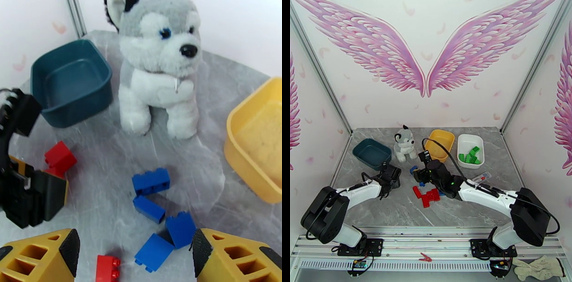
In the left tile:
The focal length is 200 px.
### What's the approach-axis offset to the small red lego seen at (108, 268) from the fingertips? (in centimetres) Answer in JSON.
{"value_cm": 4.5}

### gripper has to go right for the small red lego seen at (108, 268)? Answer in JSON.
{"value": false}

